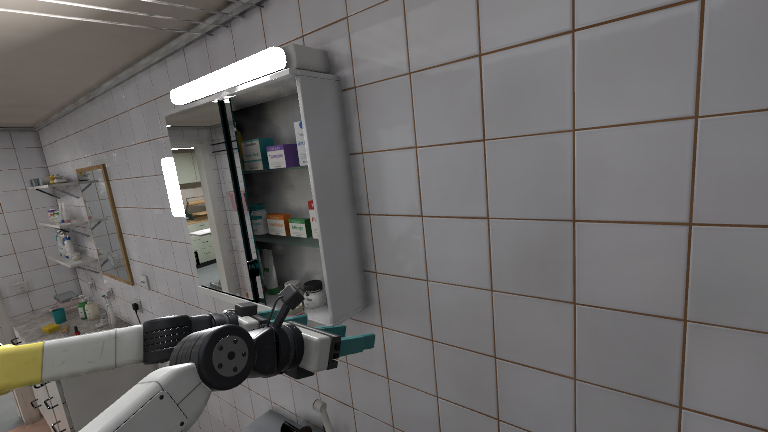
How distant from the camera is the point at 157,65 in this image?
136.8 centimetres

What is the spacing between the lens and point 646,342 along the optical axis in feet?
1.906

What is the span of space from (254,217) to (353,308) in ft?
1.317

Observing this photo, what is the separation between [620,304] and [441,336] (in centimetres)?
37.9

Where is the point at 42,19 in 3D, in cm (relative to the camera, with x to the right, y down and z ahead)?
(-96.6, -55.6, 98.7)

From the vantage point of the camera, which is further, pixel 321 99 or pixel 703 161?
pixel 321 99

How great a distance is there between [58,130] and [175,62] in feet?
5.871

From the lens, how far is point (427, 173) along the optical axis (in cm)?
75.9

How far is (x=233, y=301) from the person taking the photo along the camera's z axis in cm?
106.5

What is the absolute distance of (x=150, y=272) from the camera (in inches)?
74.08

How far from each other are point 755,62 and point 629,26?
155 millimetres

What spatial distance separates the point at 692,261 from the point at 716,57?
0.287m

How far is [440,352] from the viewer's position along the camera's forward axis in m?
0.839

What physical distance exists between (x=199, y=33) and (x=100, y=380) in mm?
1954

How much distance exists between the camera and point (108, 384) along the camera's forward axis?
1.943 meters

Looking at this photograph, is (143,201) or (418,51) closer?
(418,51)

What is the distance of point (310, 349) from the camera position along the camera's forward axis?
0.491 m

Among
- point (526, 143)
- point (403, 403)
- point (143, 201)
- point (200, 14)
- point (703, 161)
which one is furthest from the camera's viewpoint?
point (143, 201)

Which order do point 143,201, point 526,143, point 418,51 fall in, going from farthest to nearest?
1. point 143,201
2. point 418,51
3. point 526,143

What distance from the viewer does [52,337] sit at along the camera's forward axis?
7.254ft

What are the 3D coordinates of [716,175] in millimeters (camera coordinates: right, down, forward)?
(466, -57, 489)

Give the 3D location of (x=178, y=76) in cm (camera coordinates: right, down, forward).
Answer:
(-76.1, -51.6, 129.1)

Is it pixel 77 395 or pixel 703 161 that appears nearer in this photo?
pixel 703 161
